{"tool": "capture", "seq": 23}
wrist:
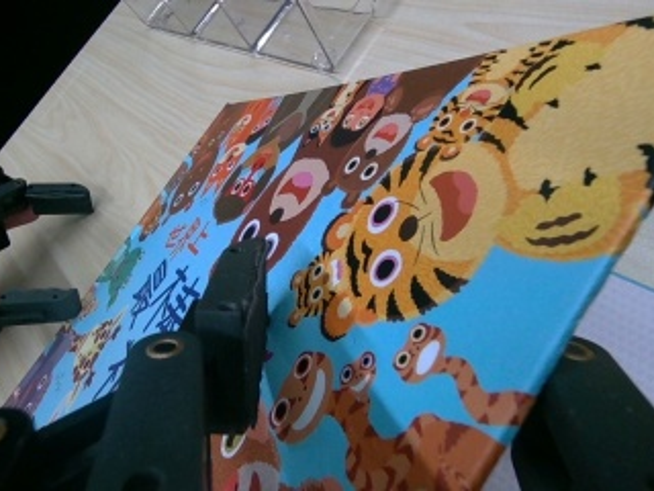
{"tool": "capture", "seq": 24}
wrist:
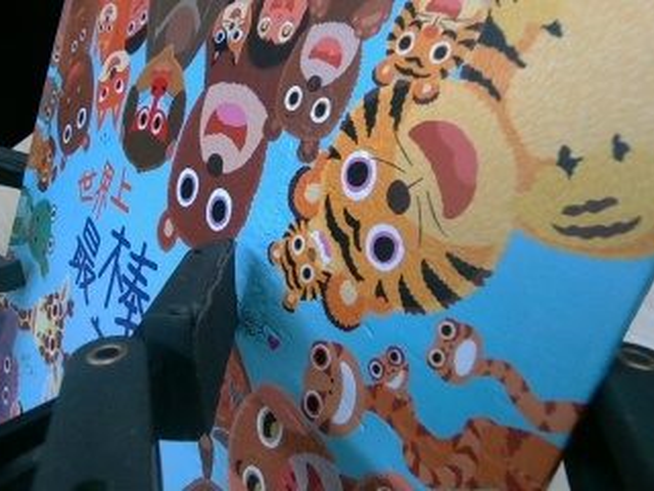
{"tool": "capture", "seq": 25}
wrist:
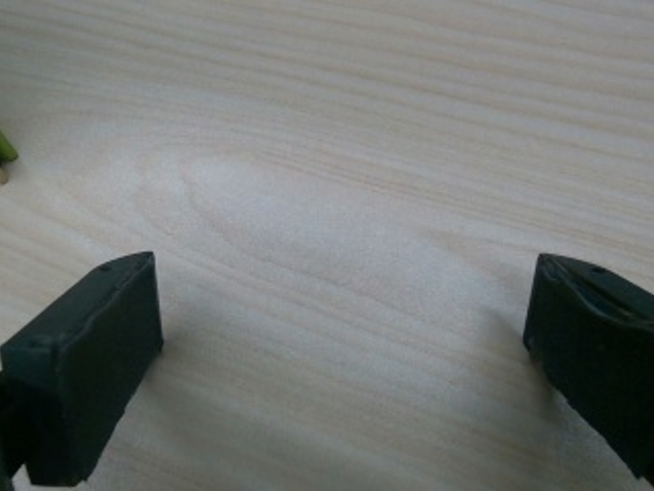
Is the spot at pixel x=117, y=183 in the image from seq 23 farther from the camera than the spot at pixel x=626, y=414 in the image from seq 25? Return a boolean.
True
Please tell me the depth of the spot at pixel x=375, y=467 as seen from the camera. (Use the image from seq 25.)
3.6 in
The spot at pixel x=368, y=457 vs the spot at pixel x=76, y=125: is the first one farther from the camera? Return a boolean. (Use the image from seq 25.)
False
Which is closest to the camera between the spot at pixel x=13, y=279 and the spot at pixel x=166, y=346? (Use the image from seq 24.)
The spot at pixel x=166, y=346
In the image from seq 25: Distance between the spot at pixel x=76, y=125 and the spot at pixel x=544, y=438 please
5.8 in
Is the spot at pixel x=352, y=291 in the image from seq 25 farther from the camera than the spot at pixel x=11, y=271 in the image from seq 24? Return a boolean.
False
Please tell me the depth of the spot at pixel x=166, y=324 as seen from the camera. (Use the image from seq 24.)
2.7 in
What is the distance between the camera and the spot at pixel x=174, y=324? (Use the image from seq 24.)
2.7 in
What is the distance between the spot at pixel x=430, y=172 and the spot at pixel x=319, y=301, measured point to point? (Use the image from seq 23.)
1.4 in
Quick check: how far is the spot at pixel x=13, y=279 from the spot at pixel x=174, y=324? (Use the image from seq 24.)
7.4 in
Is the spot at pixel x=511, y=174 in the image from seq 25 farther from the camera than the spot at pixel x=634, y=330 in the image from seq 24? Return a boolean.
False
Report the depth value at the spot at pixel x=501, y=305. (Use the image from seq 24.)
2.5 in
